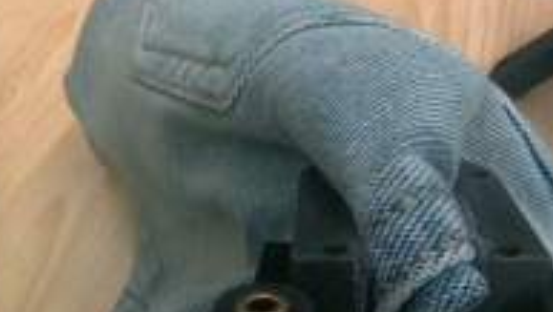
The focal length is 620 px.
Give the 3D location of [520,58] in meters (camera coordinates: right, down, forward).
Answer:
(0.112, -0.045, 0.279)

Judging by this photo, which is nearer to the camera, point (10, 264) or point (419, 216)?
point (419, 216)

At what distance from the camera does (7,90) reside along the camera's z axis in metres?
0.313

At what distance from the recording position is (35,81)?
31.5 centimetres

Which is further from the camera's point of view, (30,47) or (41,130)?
(30,47)

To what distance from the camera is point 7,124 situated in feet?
0.990

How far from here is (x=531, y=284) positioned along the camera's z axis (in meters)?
0.076

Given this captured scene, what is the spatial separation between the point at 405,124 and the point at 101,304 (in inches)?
7.69

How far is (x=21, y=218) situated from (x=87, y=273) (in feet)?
0.132

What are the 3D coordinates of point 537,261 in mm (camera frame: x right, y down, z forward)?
(33, 13, 76)

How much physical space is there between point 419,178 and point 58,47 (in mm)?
280

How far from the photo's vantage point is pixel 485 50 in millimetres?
320

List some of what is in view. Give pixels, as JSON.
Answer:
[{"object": "crumpled pale-blue denim garment", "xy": [273, 72]}]

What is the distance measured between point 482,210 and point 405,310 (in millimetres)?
20

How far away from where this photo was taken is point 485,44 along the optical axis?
0.322 meters

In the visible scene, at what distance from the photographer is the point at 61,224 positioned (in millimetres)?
271

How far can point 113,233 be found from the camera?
0.880 ft

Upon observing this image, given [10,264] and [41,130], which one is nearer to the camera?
[10,264]
